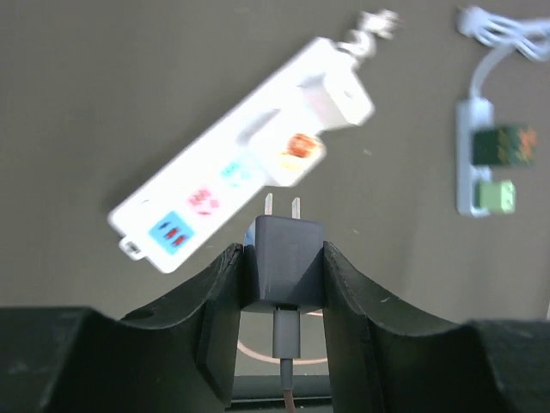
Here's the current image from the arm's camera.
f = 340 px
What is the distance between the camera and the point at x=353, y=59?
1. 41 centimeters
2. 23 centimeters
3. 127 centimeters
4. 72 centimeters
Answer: 1
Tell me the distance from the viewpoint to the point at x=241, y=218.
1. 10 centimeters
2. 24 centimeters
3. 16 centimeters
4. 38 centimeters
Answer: 4
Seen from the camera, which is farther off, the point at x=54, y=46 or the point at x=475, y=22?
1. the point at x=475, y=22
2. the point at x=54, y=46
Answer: 1
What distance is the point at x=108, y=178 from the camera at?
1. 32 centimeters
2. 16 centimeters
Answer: 1
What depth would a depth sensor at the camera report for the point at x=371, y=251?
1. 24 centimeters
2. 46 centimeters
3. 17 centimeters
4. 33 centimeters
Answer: 2
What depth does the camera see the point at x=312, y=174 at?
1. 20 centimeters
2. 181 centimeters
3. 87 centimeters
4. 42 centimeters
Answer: 4
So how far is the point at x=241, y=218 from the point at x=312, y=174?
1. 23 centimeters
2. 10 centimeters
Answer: 2
